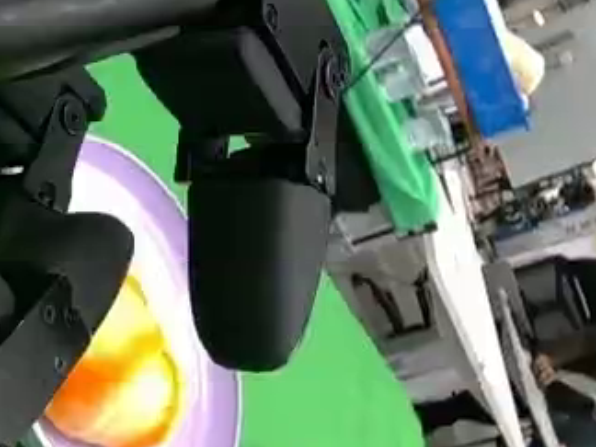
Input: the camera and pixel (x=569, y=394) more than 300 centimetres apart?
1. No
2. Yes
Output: 1. No
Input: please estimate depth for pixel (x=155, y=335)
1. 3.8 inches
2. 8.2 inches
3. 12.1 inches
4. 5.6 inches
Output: 3. 12.1 inches
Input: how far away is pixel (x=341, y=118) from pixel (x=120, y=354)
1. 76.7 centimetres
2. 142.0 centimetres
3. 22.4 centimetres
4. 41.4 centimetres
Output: 1. 76.7 centimetres
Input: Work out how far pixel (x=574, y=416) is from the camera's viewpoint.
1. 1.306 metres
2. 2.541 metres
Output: 2. 2.541 metres
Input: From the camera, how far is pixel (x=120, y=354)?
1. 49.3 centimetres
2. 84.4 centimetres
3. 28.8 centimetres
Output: 3. 28.8 centimetres
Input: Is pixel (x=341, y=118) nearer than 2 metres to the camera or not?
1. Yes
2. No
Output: 1. Yes
